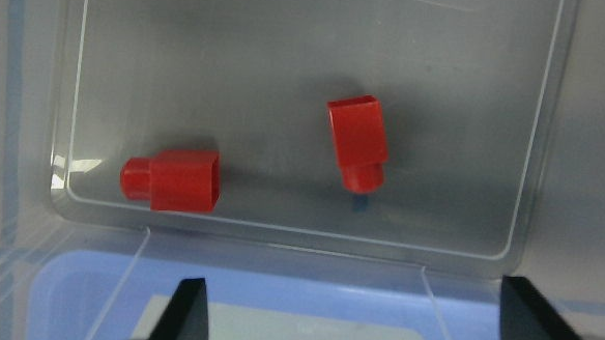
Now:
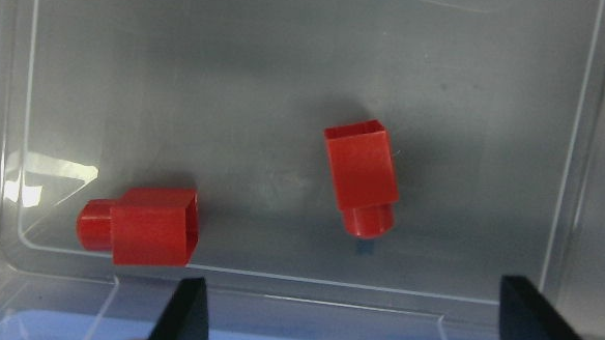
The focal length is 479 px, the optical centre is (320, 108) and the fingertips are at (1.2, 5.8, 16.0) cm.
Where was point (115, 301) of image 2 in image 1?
[148, 245]
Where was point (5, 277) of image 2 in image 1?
[54, 225]
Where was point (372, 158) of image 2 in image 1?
[367, 124]
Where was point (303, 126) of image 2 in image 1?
[308, 100]
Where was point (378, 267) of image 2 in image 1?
[371, 222]
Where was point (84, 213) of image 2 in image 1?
[126, 167]
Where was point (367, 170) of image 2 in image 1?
[363, 134]
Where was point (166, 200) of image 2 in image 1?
[194, 158]
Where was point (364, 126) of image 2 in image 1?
[361, 99]
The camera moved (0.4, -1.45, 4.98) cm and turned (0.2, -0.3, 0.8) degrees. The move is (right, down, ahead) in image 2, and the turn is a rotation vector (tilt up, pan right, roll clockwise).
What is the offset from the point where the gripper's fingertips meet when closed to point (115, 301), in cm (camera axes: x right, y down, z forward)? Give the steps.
Match in image 1: (148, 245)
Lens distortion: small
With the camera's turn undone = (148, 245) rotated by (-0.2, 0.3, -0.8) degrees = (153, 249)
Shift in y = 249 - 301 = -52 px
Pixels from centre = 249 - 108 = 141 px
Depth = (focal length · move down - pixels from centre · move ahead) / shift = (479 · (-1.45) - 141 · 4.98) / (-52) = (-694.55 - 702.18) / (-52) = -1396.73 / (-52) = 26.9 cm
Right of the camera = (x - centre x) · depth / focal length = (115 - 320) · 26.9 / 479 = -11.5 cm
Down from the camera = (y - centre y) · depth / focal length = (301 - 108) · 26.9 / 479 = 10.8 cm
From the fingertips = (right, down, depth) - fingertips = (-11.5, 10.8, 26.9) - (1.2, 5.8, 16.0) = (-12.7, 5.0, 10.9) cm
Between the fingers? no
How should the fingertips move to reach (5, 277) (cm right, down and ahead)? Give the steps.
Match in image 1: (54, 225)
Lens distortion: small
With the camera's turn undone = (54, 225) rotated by (-0.2, 0.3, -0.8) degrees = (59, 230)
Shift in x = 59 - 5 = 54 px
Pixels from centre = 59 - 320 = -261 px
Depth = (focal length · move right - pixels from centre · move ahead) / shift = (479 · 0.4 - (-261) · 4.98) / 54 = (191.6 - (-1299.78)) / 54 = 1491.38 / 54 = 27.6 cm
Right of the camera = (x - centre x) · depth / focal length = (5 - 320) · 27.6 / 479 = -18.2 cm
Down from the camera = (y - centre y) · depth / focal length = (277 - 108) · 27.6 / 479 = 9.7 cm
From the fingertips = (right, down, depth) - fingertips = (-18.2, 9.7, 27.6) - (1.2, 5.8, 16.0) = (-19.4, 3.9, 11.6) cm
Between the fingers? no
